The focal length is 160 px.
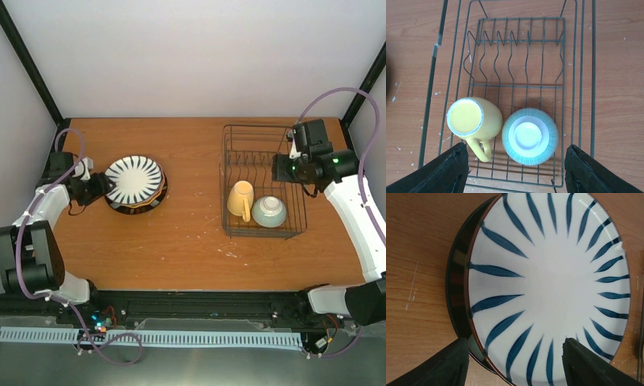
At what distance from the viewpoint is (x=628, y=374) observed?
35.6 centimetres

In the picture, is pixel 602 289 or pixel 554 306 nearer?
pixel 554 306

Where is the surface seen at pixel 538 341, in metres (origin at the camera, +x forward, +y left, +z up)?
(0.143, -0.023, -0.046)

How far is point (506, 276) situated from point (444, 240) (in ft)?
0.270

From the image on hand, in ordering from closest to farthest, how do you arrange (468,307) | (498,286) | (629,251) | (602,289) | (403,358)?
(468,307)
(498,286)
(403,358)
(602,289)
(629,251)

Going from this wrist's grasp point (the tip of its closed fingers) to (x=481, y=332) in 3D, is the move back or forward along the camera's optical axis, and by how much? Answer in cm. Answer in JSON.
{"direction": "forward", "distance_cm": 1.8}

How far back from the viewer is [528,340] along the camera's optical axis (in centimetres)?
13.7

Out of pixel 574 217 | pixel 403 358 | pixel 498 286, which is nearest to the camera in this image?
pixel 498 286

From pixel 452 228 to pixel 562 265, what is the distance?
0.120 meters

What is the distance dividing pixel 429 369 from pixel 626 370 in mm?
438

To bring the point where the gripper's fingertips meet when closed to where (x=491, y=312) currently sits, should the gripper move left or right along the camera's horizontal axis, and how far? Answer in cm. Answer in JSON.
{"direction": "left", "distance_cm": 1.9}

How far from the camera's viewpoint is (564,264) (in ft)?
0.526

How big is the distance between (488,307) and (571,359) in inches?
2.60

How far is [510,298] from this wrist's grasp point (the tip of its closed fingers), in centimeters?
4.4

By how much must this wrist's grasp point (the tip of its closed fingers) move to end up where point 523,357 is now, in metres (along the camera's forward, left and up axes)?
(0.039, -0.007, -0.023)

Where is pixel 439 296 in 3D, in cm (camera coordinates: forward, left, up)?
(15.9, 7.5, -0.7)

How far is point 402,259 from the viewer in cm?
14.3

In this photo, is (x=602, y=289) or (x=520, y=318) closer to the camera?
(x=520, y=318)

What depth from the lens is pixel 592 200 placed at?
168 mm

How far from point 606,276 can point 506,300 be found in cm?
13.7

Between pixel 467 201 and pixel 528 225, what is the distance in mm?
82

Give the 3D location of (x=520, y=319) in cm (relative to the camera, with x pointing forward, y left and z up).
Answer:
(13.3, -0.5, -2.5)

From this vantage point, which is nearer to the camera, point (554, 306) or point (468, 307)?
point (468, 307)

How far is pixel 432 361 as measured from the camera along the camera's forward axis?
0.064m

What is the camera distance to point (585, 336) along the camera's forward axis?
0.171m

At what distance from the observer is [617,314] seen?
192mm

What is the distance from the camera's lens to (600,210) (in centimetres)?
17.4
